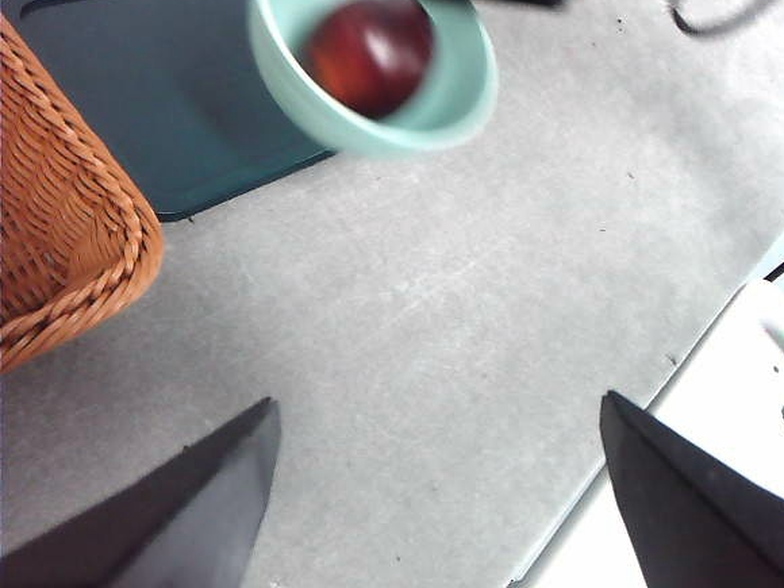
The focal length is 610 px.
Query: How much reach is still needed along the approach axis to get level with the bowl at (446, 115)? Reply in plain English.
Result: 23.7 cm along the approach axis.
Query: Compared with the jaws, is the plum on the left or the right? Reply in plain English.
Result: Easy: left.
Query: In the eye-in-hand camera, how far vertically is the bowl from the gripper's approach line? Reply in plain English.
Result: A correction of 3.0 cm up.
